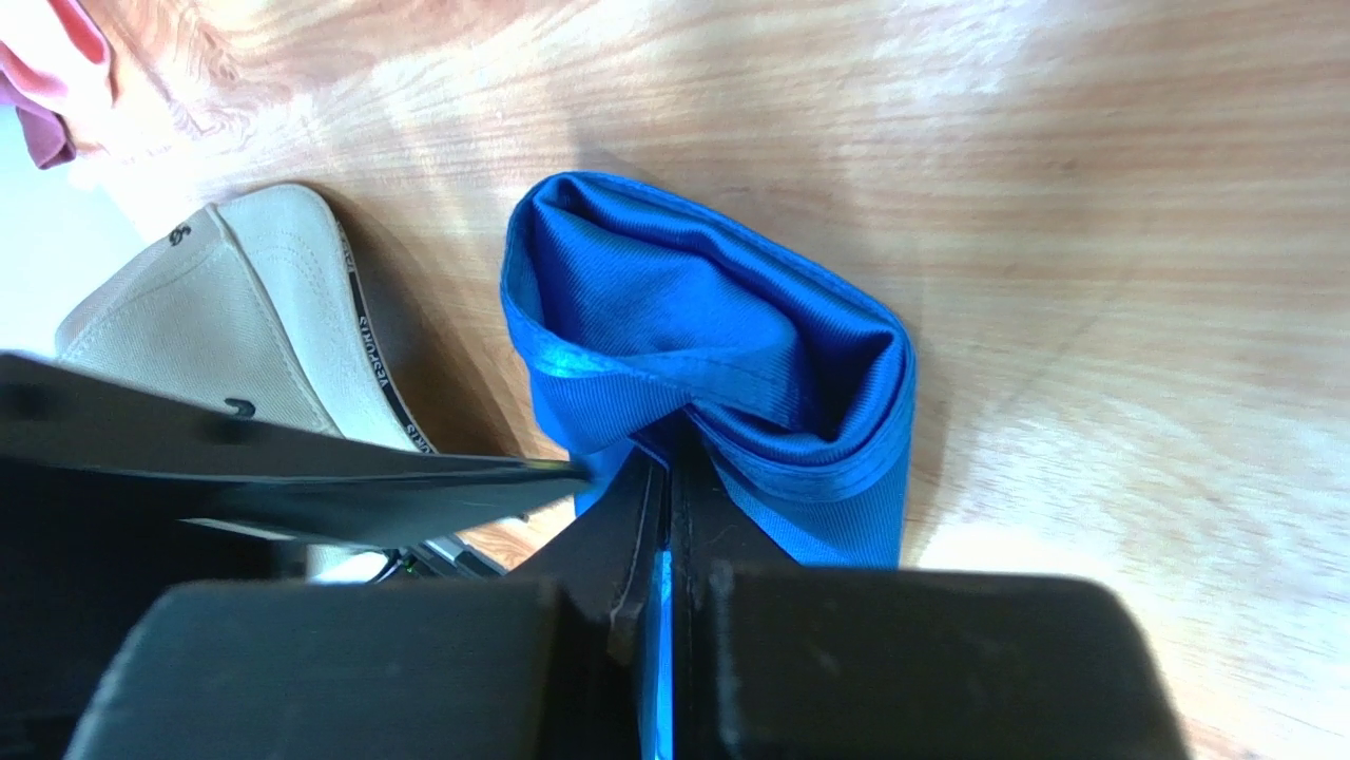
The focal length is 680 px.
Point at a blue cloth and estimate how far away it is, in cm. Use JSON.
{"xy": [687, 330], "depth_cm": 11.5}
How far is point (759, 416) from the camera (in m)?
0.110
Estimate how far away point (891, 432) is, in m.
0.108
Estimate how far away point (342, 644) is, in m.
0.032
